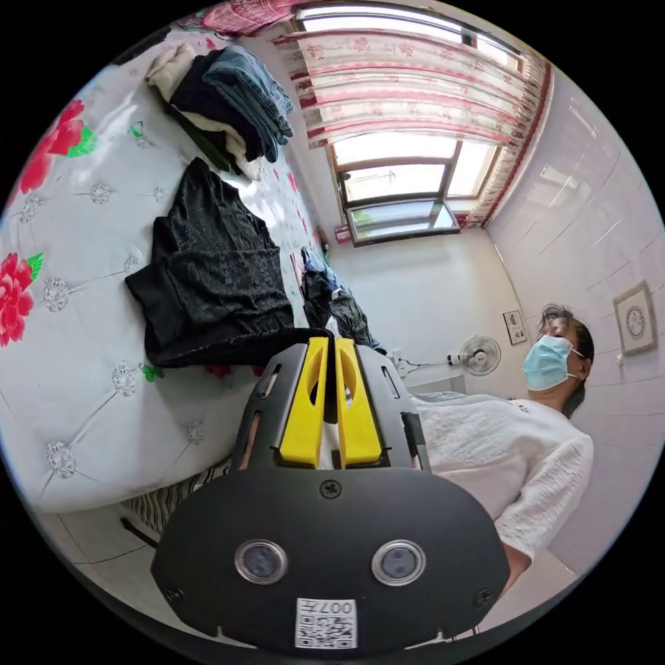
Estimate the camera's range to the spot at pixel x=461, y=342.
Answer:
2234 millimeters
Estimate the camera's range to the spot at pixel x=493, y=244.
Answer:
2336 millimeters
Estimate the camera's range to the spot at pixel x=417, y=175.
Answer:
1947 millimeters
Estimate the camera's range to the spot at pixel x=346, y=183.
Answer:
2066 millimeters
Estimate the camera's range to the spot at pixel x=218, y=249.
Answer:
358 millimeters
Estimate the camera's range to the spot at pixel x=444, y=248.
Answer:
2455 millimeters
